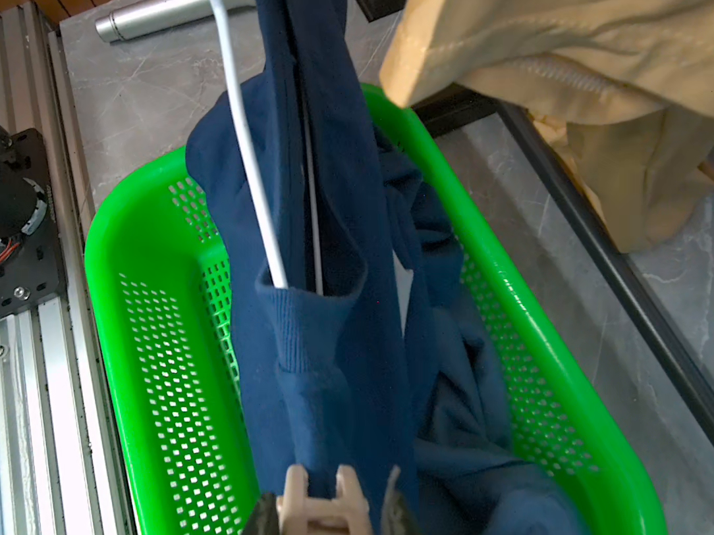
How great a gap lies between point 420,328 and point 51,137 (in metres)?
0.470

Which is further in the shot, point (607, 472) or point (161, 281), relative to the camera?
point (161, 281)

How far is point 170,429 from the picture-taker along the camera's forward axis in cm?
29.3

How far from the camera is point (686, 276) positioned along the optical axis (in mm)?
383

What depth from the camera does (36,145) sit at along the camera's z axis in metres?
0.467

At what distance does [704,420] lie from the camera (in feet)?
1.042

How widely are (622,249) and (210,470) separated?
34.7cm

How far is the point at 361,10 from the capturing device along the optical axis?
0.515 meters

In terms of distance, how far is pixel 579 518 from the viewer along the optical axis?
24.2 cm

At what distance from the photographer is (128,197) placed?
332 mm

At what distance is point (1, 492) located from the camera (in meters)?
0.351

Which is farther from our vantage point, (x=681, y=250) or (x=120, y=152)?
(x=120, y=152)

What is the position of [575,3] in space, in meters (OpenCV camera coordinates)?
(0.059, -0.067, 0.124)

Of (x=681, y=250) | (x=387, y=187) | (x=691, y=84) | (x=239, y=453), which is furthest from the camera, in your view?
(x=681, y=250)

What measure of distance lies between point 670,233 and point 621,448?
0.625 ft

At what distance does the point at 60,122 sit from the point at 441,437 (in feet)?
1.705

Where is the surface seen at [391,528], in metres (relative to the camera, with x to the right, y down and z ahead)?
(0.006, 0.045, 0.082)

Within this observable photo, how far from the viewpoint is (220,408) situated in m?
0.353

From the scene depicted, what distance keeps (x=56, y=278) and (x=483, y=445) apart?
39.9cm

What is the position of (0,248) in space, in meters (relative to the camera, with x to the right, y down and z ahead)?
(-0.356, -0.018, 0.420)

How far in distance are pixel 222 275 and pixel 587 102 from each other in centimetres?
31.8

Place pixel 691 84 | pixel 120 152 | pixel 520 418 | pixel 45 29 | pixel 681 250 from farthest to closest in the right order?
pixel 45 29 → pixel 120 152 → pixel 681 250 → pixel 520 418 → pixel 691 84

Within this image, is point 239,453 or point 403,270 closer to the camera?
point 403,270
